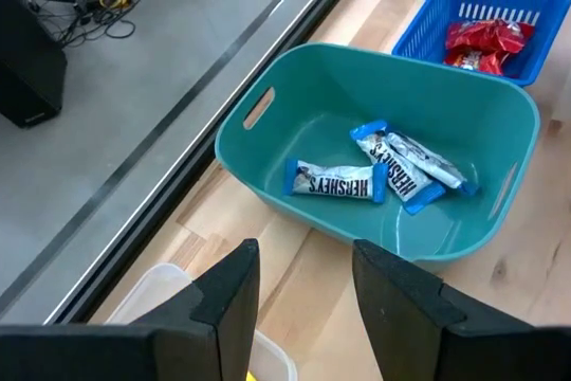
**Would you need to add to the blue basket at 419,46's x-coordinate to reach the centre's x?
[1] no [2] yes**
[1]

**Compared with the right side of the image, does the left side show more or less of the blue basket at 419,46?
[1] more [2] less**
[2]

